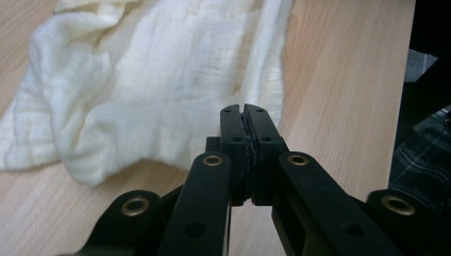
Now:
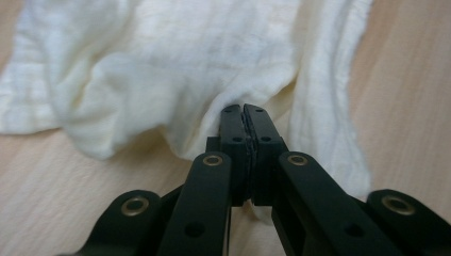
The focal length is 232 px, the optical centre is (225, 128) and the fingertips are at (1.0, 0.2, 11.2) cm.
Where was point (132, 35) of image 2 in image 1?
[114, 87]
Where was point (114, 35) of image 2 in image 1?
[99, 88]
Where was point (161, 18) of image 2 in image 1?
[136, 73]
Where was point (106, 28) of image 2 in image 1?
[94, 84]
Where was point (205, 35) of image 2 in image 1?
[171, 78]
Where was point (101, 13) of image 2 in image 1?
[90, 73]
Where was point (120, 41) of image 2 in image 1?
[104, 91]
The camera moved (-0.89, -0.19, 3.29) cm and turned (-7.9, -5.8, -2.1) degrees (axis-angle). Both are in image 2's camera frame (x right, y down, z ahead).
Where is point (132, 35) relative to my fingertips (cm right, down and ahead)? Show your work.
In image 1: (114, 87)
Lens distortion: small
Corrected for the turn = (114, 87) rotated by (7.9, 5.8, 2.1) degrees = (140, 52)
Parallax in y = 52 - 35 = 17 px
Pixels from centre = 52 - 128 = -76 px
Depth = (focal length * move down - pixels from centre * move ahead) / parallax = (232 * (-0.19) - (-76) * 3.29) / 17 = (-44.08 - (-250.04)) / 17 = 205.96 / 17 = 12.1 cm
Right of the camera = (x - centre x) * depth / focal length = (132 - 225) * 12.1 / 232 = -4.9 cm
Down from the camera = (y - centre y) * depth / focal length = (35 - 128) * 12.1 / 232 = -4.9 cm
Offset = (right, down, depth) - fingertips = (-4.9, -4.9, 12.1) - (1.0, 0.2, 11.2) = (-5.9, -5.1, 0.9) cm
Is that point where the fingertips would close? no
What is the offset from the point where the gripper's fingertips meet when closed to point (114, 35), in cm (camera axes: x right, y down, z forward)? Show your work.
In image 1: (99, 88)
Lens distortion: small
Corrected for the turn = (99, 88) rotated by (7.9, 5.8, 2.1) degrees = (126, 53)
Parallax in y = 53 - 35 = 18 px
Pixels from centre = 53 - 128 = -75 px
Depth = (focal length * move down - pixels from centre * move ahead) / parallax = (232 * (-0.19) - (-75) * 3.29) / 18 = (-44.08 - (-246.75)) / 18 = 202.67 / 18 = 11.3 cm
Right of the camera = (x - centre x) * depth / focal length = (114 - 225) * 11.3 / 232 = -5.4 cm
Down from the camera = (y - centre y) * depth / focal length = (35 - 128) * 11.3 / 232 = -4.5 cm
Offset = (right, down, depth) - fingertips = (-5.4, -4.5, 11.3) - (1.0, 0.2, 11.2) = (-6.4, -4.7, 0.1) cm
Is that point where the fingertips would close? no
